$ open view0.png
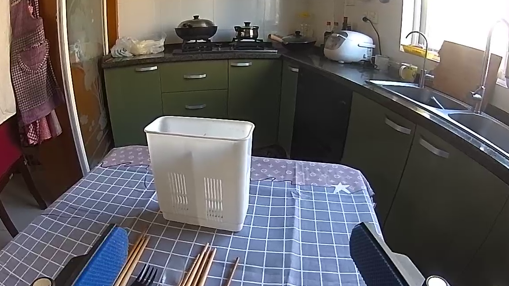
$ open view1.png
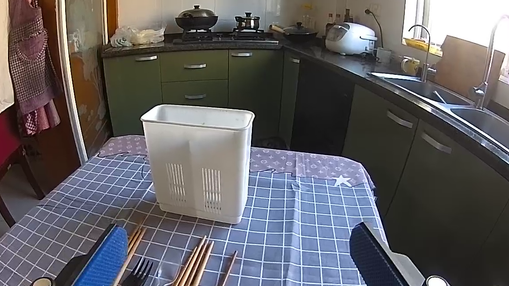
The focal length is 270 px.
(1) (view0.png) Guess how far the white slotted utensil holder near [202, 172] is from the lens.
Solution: 36.3 cm
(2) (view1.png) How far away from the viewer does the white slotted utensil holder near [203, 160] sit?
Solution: 34.8 cm
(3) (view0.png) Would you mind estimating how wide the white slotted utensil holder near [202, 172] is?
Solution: 14.0 cm
